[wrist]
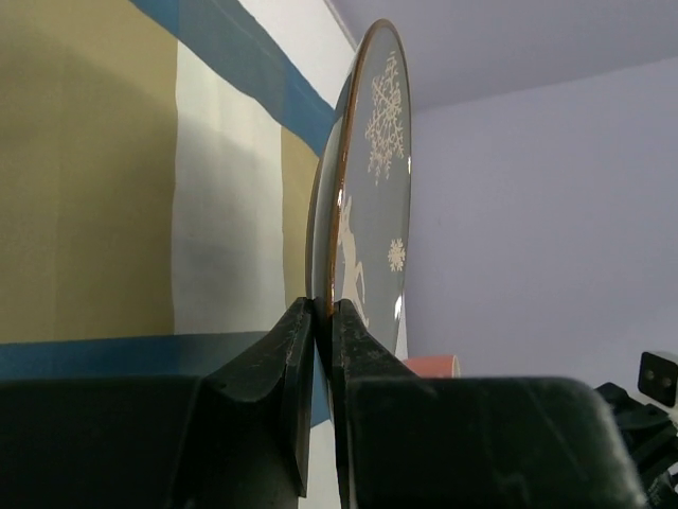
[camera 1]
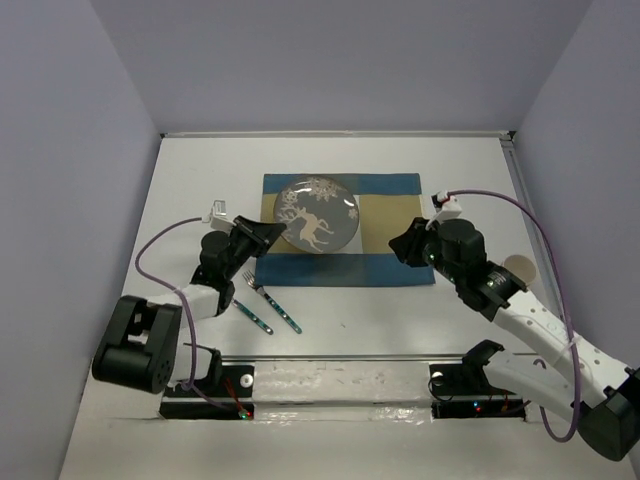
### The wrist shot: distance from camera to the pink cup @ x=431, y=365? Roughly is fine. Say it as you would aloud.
sixty-four centimetres

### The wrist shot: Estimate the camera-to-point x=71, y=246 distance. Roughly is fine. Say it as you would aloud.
nineteen centimetres

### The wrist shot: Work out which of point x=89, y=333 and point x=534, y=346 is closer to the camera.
point x=89, y=333

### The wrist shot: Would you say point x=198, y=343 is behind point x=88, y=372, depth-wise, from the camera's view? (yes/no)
yes

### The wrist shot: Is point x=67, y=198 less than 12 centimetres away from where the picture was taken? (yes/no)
no

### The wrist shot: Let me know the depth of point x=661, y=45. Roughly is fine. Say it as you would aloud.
seventy-one centimetres

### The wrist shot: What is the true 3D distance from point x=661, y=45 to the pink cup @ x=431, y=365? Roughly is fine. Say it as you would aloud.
sixty-eight centimetres

